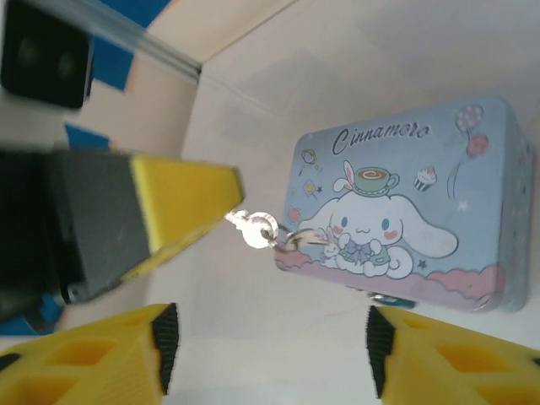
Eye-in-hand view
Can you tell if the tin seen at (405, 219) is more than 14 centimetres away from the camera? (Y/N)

Y

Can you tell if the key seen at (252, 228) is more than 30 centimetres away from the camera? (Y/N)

N

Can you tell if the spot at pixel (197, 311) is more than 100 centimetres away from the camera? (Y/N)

N

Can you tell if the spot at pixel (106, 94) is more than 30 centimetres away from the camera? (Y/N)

Y

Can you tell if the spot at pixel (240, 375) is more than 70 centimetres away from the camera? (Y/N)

N

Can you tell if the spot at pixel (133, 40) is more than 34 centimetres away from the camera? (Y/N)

Y

